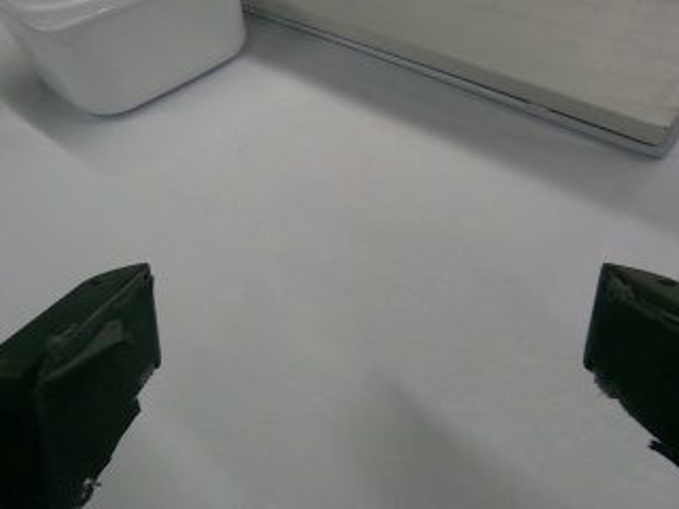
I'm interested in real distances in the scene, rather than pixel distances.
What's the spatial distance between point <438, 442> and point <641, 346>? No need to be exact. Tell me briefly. Straight-line distance, point <438, 442> to point <641, 346>: 8 centimeters.
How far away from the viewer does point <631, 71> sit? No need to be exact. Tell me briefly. Looking through the camera, point <631, 71> is about 23 centimeters away.
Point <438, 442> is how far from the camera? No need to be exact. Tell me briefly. The distance from the camera to point <438, 442> is 14 centimeters.
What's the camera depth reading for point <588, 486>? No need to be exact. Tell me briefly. Point <588, 486> sits 13 centimeters from the camera.
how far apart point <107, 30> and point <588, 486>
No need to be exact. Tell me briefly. Between point <107, 30> and point <588, 486>, the distance is 27 centimeters.
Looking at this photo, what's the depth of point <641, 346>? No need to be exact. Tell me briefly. Point <641, 346> lies at roughly 8 centimeters from the camera.
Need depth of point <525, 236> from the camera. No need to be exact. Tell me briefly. From the lens, point <525, 236> is about 19 centimeters away.
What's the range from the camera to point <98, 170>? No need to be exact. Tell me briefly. From the lens, point <98, 170> is about 23 centimeters away.
